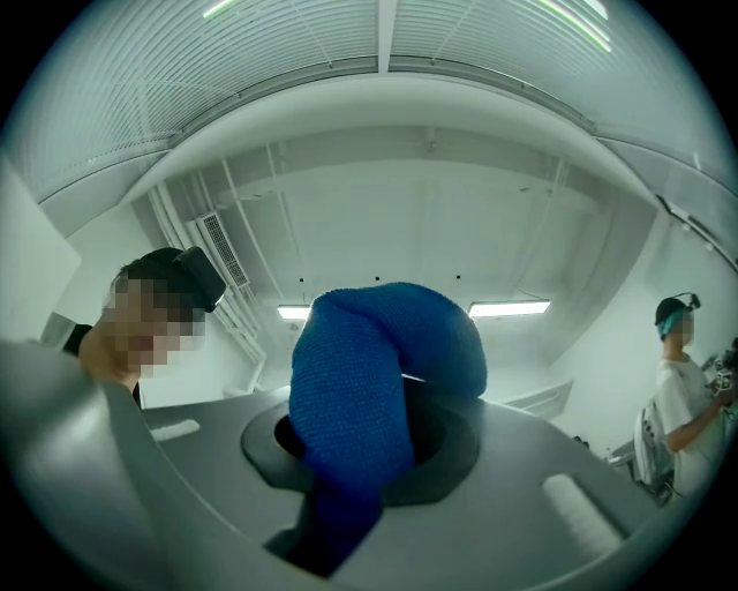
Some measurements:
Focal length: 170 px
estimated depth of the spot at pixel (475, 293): 6.7 ft.
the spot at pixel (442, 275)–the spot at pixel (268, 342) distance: 8.5 ft.
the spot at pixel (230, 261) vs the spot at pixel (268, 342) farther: The spot at pixel (268, 342).
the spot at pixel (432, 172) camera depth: 4.1 ft.
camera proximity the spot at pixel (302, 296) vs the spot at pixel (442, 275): The spot at pixel (442, 275).
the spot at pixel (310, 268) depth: 6.4 ft.
